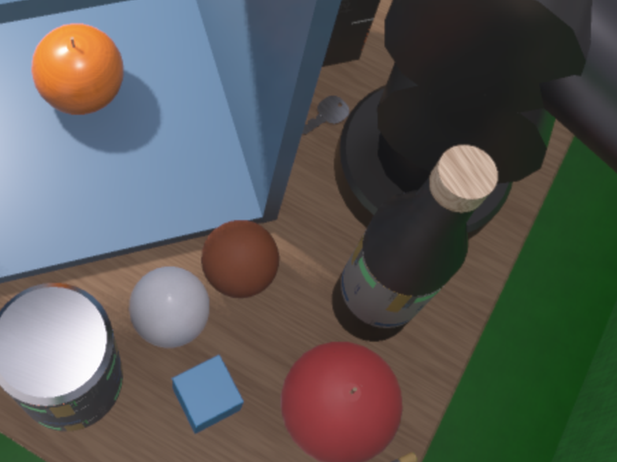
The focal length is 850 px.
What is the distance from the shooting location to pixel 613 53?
1.404 ft

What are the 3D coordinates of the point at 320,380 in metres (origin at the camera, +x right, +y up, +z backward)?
(0.007, -0.095, -0.546)

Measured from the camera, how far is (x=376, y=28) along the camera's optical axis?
73.8cm

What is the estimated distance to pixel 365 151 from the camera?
0.652 metres

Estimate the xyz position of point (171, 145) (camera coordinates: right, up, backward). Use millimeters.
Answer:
(-107, 67, -655)

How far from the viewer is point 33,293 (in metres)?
0.499

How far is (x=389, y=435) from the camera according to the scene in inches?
21.85

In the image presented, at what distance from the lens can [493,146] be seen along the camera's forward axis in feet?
1.702

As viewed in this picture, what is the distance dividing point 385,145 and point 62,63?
24.4 cm

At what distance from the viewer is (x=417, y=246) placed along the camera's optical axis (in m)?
0.484

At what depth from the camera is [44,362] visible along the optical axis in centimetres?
48.6
